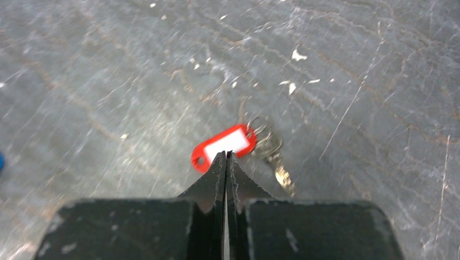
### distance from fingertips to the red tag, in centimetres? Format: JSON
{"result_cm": 2.0}

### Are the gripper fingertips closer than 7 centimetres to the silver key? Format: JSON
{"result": true}

